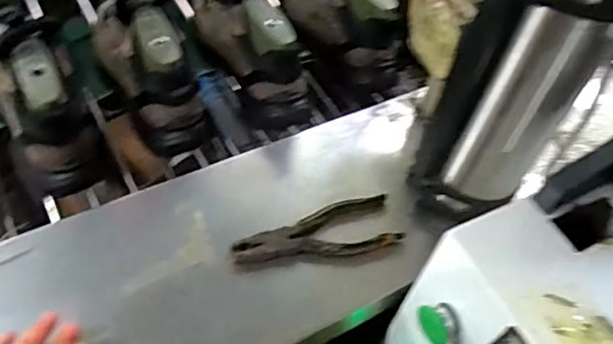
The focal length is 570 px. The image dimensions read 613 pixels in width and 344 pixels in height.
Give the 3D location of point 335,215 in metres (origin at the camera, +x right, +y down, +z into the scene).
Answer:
(0.033, 0.051, 0.666)

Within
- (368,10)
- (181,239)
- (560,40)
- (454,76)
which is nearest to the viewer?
(560,40)

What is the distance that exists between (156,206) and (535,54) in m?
0.43

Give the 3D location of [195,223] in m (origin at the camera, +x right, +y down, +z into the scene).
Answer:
(-0.125, 0.057, 0.637)

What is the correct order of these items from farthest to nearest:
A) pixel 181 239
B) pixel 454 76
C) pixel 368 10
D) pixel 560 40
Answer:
pixel 368 10 > pixel 181 239 > pixel 454 76 > pixel 560 40

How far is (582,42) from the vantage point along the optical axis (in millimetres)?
495

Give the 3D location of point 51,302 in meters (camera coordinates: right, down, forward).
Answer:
(-0.250, 0.128, 0.557)

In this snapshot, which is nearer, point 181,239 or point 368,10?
point 181,239

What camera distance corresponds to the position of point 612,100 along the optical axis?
2.945ft

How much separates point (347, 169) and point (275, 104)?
13.2cm

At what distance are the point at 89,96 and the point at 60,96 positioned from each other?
25.25 inches

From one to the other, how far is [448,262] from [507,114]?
176 mm

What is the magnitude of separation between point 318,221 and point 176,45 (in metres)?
0.27

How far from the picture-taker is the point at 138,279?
593 millimetres

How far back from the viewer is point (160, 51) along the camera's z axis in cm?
66.6

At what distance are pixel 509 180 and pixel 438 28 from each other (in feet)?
0.62

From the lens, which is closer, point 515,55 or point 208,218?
point 515,55

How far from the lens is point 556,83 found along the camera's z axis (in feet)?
1.75

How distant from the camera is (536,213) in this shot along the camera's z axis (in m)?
0.52

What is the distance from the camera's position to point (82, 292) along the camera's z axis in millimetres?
573

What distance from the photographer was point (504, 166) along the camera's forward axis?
0.64m

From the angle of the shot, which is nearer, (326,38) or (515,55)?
(515,55)

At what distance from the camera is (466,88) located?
566 mm
